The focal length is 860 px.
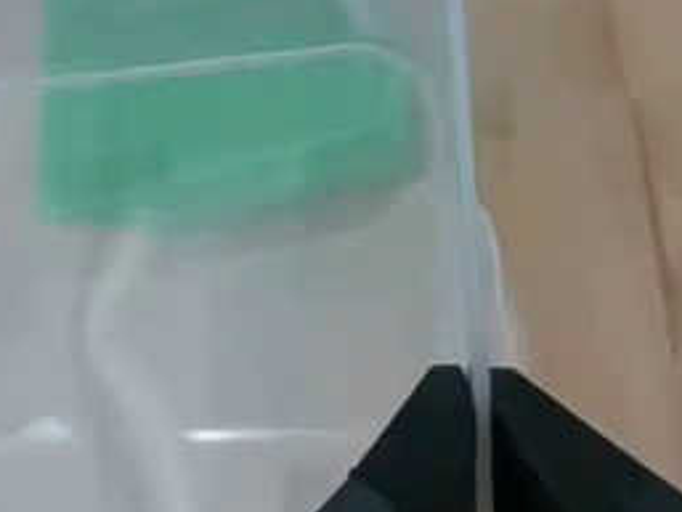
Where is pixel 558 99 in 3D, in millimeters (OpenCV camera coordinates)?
(88, -63, 340)

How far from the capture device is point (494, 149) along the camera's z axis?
1.130 ft

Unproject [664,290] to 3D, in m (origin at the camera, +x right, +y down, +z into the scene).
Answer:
(0.117, 0.012, 0.302)

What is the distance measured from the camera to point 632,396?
296 millimetres

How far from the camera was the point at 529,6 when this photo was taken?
35.7 centimetres

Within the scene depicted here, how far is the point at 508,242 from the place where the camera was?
13.04 inches

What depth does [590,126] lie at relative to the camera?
331 millimetres

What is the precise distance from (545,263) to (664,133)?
6.7 centimetres

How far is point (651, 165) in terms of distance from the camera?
0.32 meters

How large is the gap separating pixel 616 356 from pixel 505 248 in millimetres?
60

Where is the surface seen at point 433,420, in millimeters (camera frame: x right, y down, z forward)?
(10, 17, 88)

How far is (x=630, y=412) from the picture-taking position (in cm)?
29.5

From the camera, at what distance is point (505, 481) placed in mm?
84

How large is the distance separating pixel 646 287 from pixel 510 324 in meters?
0.05

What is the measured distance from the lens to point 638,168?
0.32 metres

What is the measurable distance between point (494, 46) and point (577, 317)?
4.80 inches
